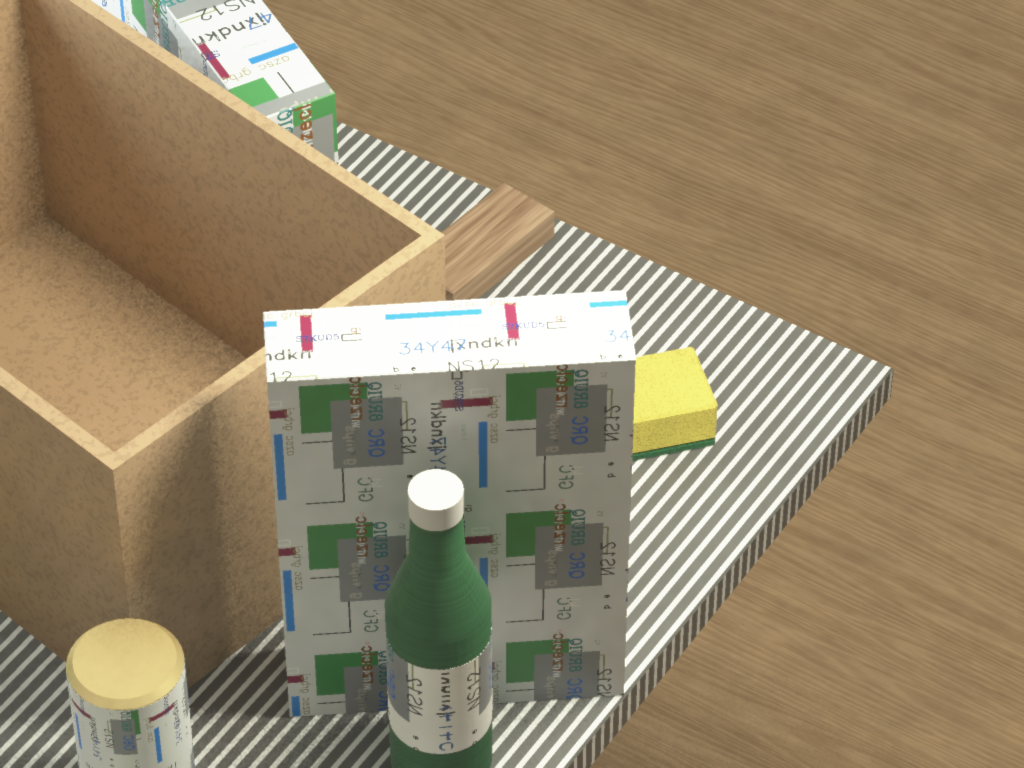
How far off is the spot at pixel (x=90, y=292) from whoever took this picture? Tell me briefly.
Estimated at 2.40 metres.
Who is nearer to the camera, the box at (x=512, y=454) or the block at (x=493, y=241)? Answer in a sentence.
The box is nearer the lens.
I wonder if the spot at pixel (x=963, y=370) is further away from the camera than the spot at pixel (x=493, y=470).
Yes.
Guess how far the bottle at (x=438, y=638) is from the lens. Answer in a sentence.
That's 2.01 metres.
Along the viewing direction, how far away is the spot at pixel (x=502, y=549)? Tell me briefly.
About 2.06 metres from the camera.
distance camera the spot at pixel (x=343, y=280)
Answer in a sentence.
It's 2.21 metres away.
